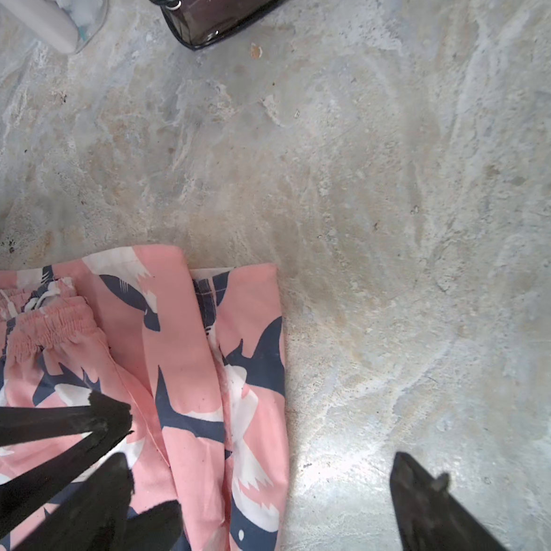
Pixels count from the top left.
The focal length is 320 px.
Need the left-right offset of the cloth seen at (186, 328) wrt the fingertips. Answer in a sentence.
The left/right gap between the gripper fingers and the cloth seen at (186, 328) measures 4.2 centimetres left.

If the gripper moves 6 centimetres in the direction it points, is it still short of the cloth seen at (186, 328), or not? (yes/no)
Yes.

